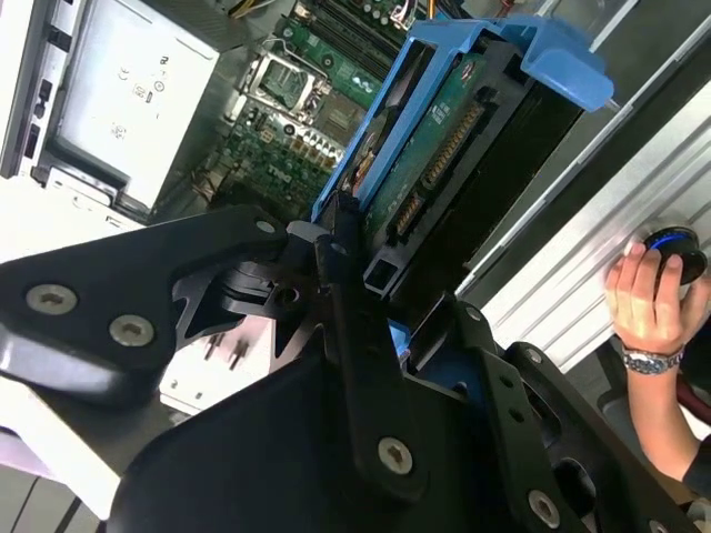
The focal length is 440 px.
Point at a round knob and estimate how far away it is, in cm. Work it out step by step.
Position in the image: (678, 239)
Edge pixels: (661, 229), (701, 274)
Size in the image = sqrt((701 - 661)^2 + (274 - 229)^2) = 60 px
True size: about 6.1 cm
Depth = focal length * true size / size in the image = 440 * 6.1 / 60 = 44.7 cm
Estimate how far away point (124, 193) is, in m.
0.330
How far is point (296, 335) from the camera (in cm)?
10.2
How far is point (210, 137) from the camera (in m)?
0.412
